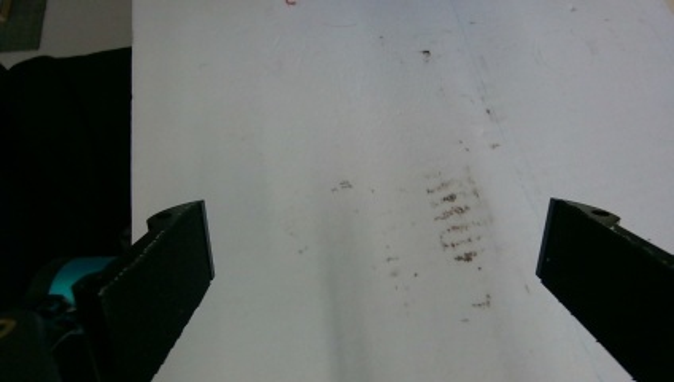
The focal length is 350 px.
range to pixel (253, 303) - 24.1 cm
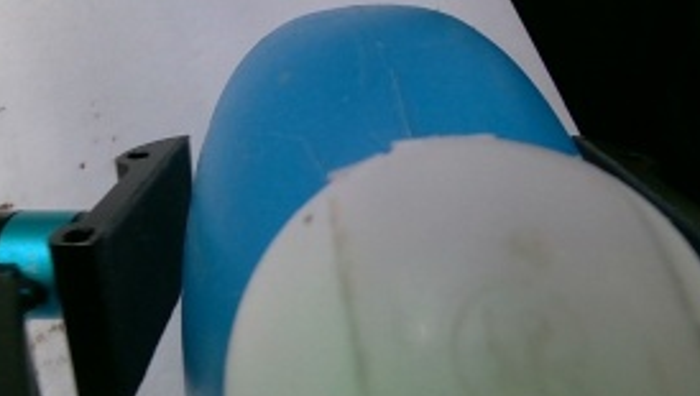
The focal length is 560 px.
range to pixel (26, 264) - 8.8 cm
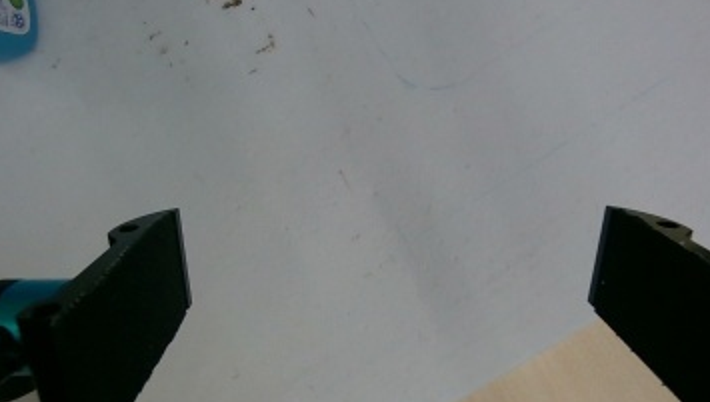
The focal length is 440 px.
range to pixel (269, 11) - 26.9 cm
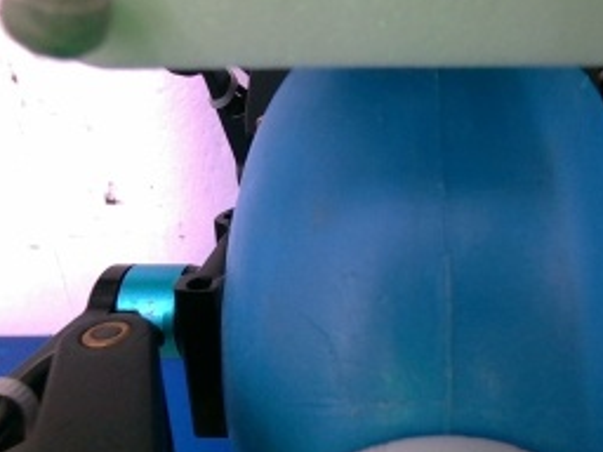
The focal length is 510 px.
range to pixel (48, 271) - 31.6 cm
